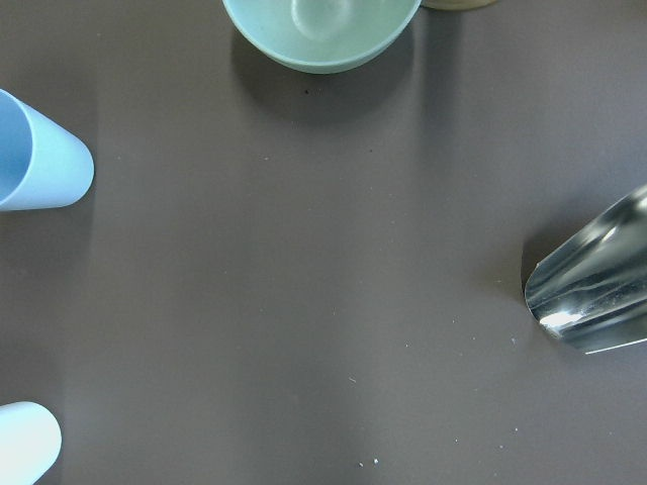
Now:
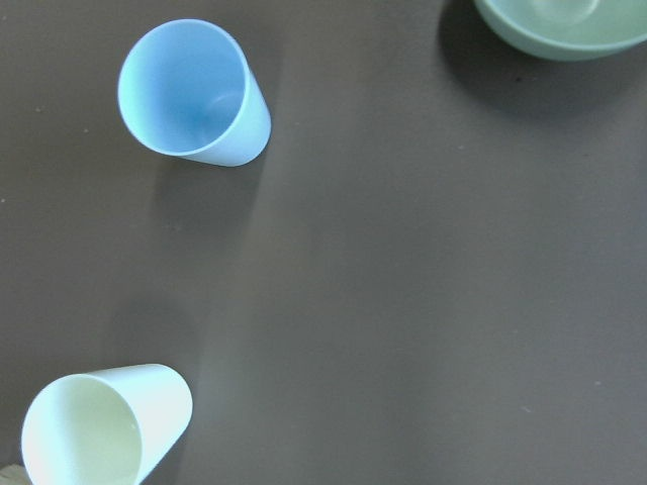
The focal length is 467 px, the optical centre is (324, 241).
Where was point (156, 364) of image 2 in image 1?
[20, 402]
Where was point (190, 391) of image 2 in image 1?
[57, 421]
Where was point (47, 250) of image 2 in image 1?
out of view
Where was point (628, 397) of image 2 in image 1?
[437, 353]
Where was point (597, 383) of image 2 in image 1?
[410, 345]
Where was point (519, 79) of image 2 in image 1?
[306, 91]
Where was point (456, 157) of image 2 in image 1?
[263, 167]
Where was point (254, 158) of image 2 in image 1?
[83, 195]
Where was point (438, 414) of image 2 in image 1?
[282, 399]
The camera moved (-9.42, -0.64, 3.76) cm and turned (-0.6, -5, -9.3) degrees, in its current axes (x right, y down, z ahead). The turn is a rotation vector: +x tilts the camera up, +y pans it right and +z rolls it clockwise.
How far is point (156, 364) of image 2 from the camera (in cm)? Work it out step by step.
Same point in image 1: (20, 402)
Lens distortion: small
Without the rotation = (20, 402) rotated by (0.6, 5, 9.3) degrees = (56, 343)
Parallax in x = 56 − 156 = -100 px
Pixels from centre = 56 − 324 = -268 px
Depth = (focal length × move right − pixels from centre × move ahead) / parallax = (467 × (-9.42) − (-268) × 3.76) / (-100) = (-4399.14 − (-1007.68)) / (-100) = -3391.46 / (-100) = 33.9 cm
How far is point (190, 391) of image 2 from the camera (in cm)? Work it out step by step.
Same point in image 1: (57, 421)
Lens distortion: small
Without the rotation = (57, 421) rotated by (0.6, 5, 9.3) degrees = (86, 367)
Parallax in x = 86 − 190 = -104 px
Pixels from centre = 86 − 324 = -238 px
Depth = (focal length × move right − pixels from centre × move ahead) / parallax = (467 × (-9.42) − (-238) × 3.76) / (-104) = (-4399.14 − (-894.88)) / (-104) = -3504.26 / (-104) = 33.7 cm
